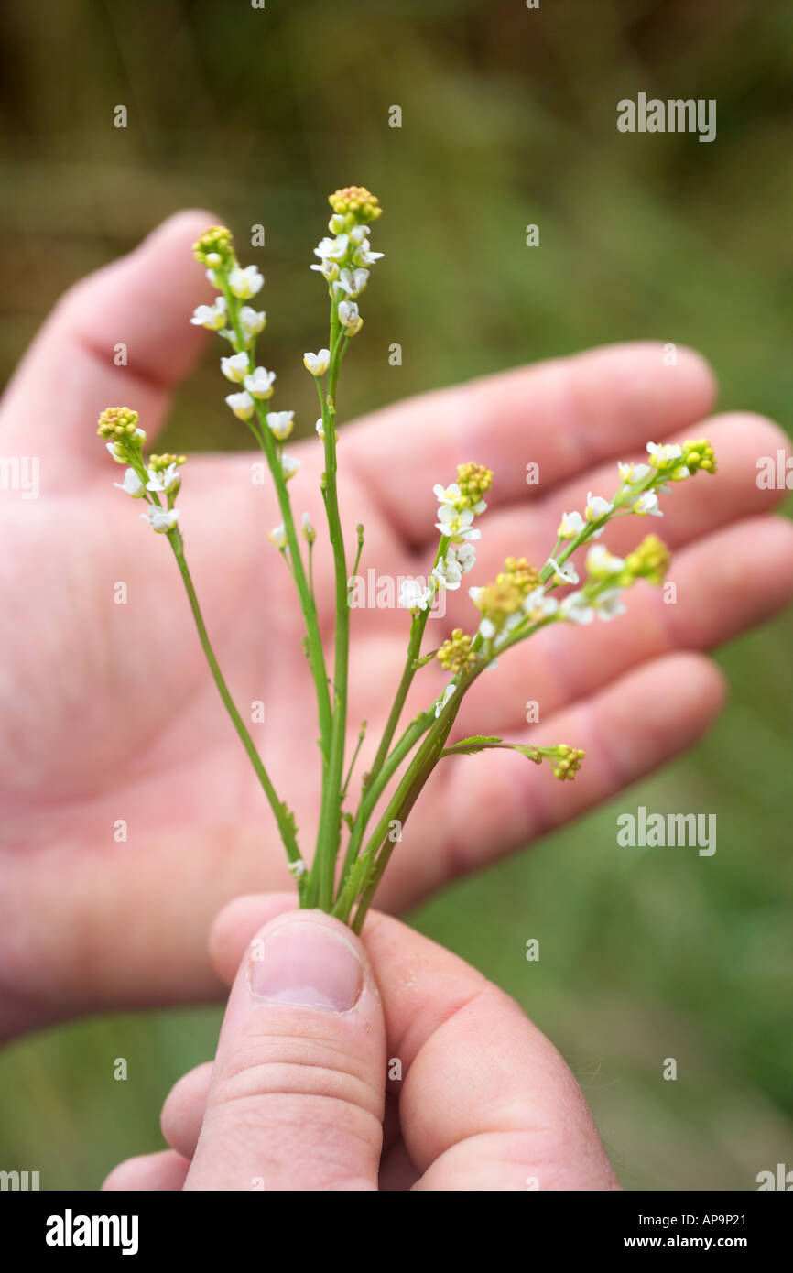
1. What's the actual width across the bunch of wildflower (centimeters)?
Just about 8.6 centimetres.
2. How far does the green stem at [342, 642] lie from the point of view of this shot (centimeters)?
The camera is 16.3 centimetres from the green stem at [342, 642].
